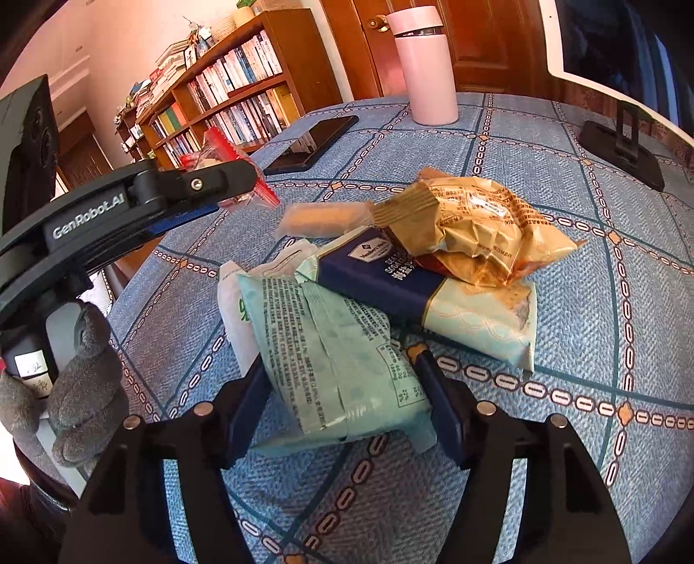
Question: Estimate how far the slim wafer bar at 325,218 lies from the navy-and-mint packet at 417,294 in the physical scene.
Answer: Approximately 10.8 cm.

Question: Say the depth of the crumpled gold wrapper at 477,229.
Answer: 9.5 cm from the camera.

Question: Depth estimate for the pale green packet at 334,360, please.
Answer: Depth: 10.2 cm.

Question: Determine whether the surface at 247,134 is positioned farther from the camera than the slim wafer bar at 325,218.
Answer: Yes.

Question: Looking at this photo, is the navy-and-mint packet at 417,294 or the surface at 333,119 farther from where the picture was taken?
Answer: That's the surface at 333,119.

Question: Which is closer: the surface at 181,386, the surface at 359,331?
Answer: Closer: the surface at 359,331

